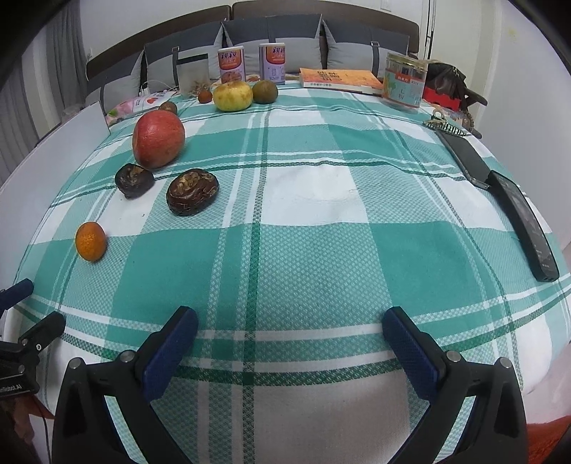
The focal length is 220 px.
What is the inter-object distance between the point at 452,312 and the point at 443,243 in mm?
56

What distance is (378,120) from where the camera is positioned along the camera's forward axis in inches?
11.16

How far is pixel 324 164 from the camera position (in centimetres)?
19.7

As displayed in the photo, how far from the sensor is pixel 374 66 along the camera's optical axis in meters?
0.90

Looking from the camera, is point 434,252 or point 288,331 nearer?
point 288,331

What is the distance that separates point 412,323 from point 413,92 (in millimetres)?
454

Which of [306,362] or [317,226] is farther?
[317,226]

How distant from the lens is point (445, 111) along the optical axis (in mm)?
747

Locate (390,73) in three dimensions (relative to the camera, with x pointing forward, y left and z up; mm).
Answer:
(306, -205, 346)

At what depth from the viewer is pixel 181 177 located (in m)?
0.15

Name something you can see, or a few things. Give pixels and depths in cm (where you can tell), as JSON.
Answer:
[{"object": "pear", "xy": [232, 95], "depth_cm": 28.0}, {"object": "checked cloth", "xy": [321, 250], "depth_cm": 13.7}, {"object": "orange", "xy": [91, 241]}, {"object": "apple", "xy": [158, 138], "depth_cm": 17.5}]

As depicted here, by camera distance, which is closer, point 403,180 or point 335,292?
point 335,292

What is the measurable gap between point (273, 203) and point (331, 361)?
0.12 m

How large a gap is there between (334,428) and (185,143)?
12.44 inches

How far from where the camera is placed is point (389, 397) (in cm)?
8.1

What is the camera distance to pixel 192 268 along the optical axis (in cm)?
12.8

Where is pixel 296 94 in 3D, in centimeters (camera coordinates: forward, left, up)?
(37.3, -1.5, 30.9)

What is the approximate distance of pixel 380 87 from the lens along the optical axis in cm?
39.8
